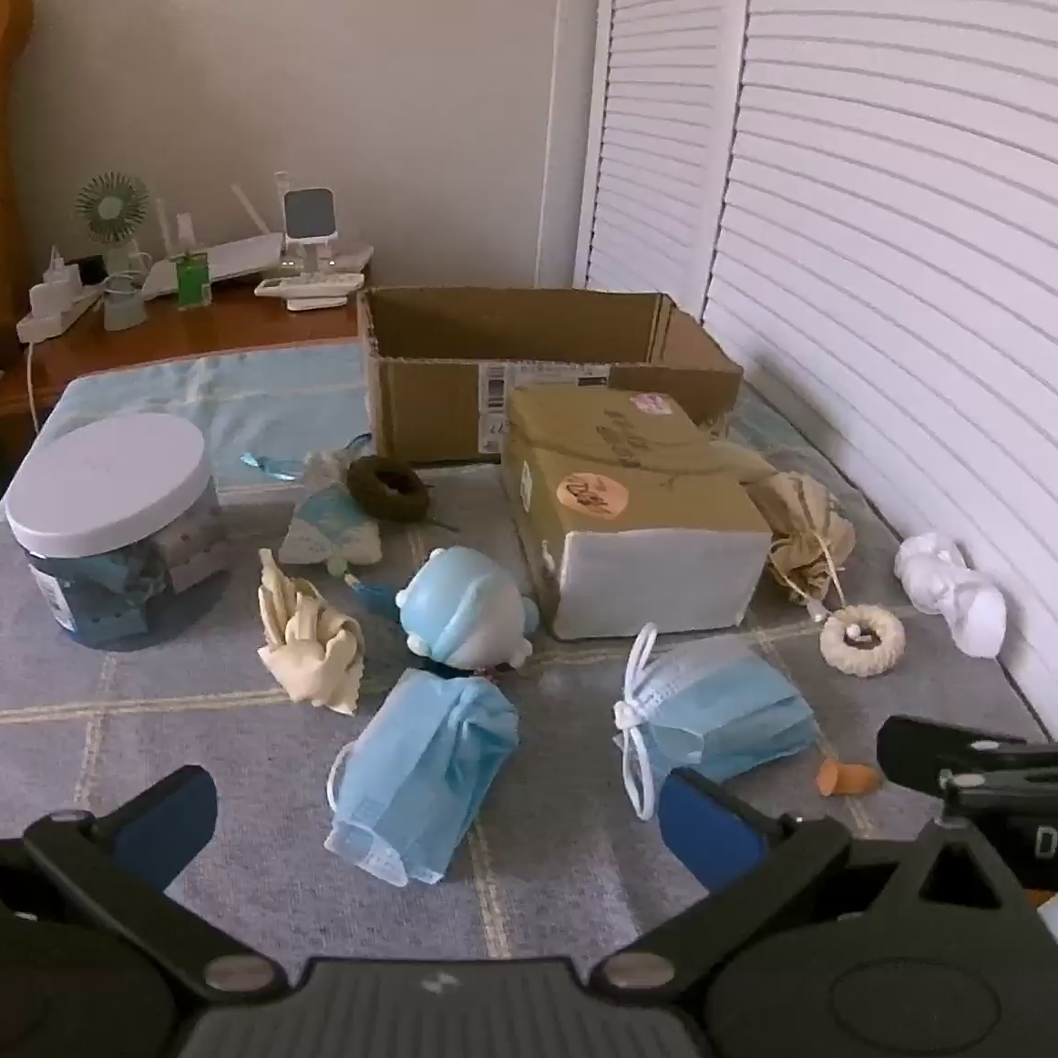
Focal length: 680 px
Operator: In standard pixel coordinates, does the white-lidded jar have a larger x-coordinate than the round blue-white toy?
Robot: no
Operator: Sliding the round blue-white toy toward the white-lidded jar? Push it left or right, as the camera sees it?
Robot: left
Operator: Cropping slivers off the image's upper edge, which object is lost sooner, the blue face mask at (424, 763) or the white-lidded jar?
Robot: the white-lidded jar
